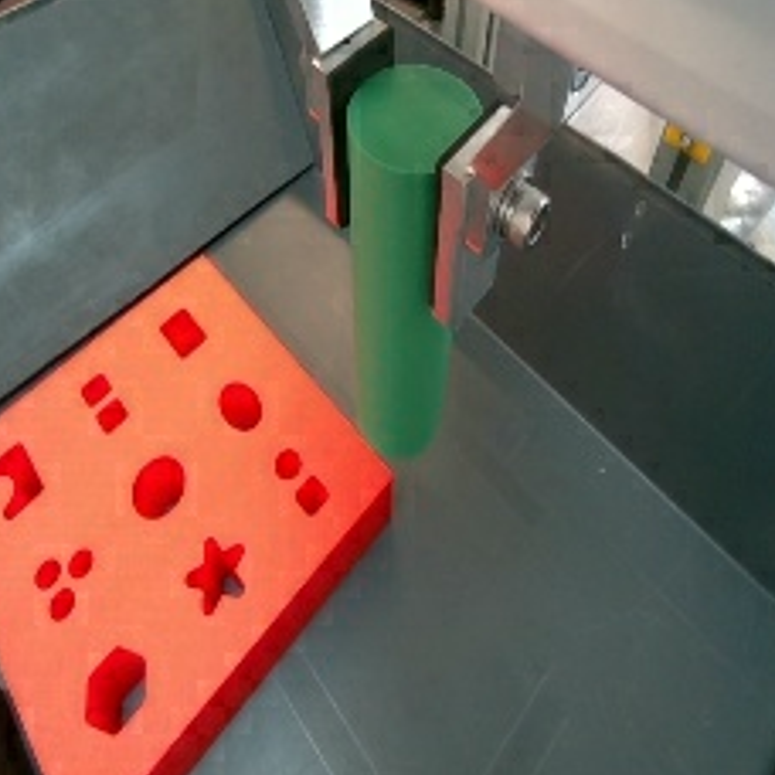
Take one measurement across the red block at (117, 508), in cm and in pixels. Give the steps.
Real span ≈ 23.0 cm
Edge pixels: (24, 399), (260, 675)
Span in the image = √((260 - 24)² + (675 - 399)²) = 363 px
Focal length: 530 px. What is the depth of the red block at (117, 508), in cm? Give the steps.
Depth = focal length × real span / span in the image = 530 × 23.0 / 363 = 33.6 cm
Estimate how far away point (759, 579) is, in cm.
36.6
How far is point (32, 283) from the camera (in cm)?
44.9
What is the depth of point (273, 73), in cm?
55.6
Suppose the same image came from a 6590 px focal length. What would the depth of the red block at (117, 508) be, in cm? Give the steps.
Depth = focal length × real span / span in the image = 6590 × 23.0 / 363 = 417.5 cm
